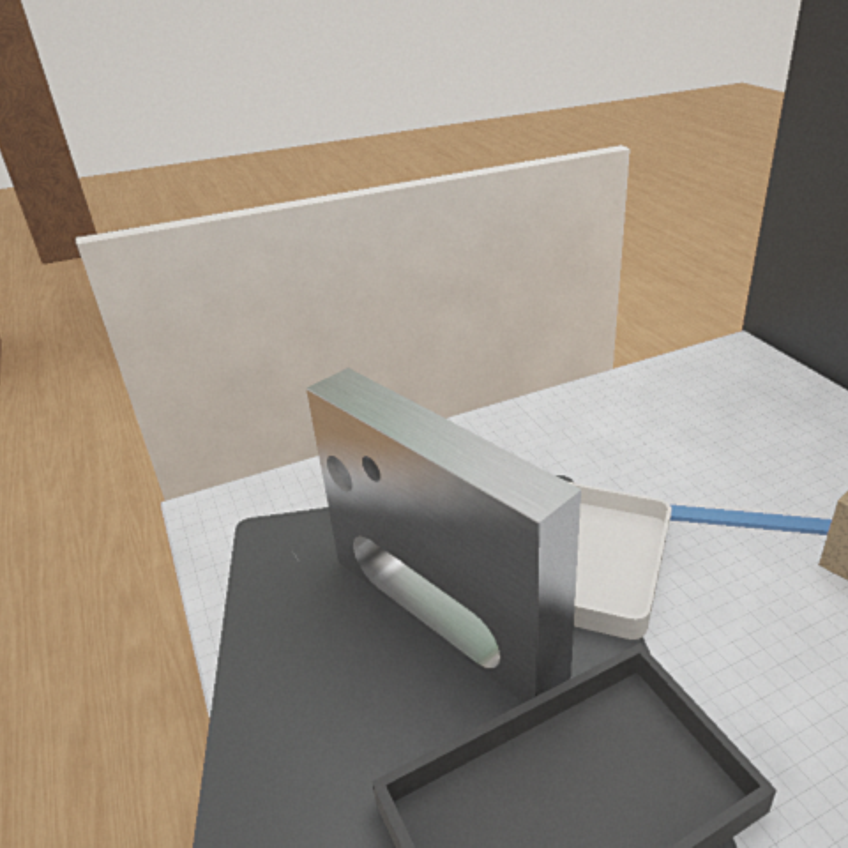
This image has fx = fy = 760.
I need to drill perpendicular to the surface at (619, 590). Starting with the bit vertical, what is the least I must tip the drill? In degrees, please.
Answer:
0
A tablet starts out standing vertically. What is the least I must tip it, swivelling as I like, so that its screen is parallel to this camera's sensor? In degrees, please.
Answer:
34
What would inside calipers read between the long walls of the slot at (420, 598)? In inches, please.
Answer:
1.9
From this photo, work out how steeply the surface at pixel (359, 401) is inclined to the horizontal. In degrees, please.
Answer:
0
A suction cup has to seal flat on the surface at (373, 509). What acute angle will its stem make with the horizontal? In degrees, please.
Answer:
0
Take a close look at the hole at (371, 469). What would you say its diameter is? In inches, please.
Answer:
0.8
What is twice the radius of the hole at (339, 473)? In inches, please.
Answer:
1.1
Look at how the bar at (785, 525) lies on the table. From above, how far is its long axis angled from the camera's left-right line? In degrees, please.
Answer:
14
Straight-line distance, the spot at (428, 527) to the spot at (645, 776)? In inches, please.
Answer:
7.8
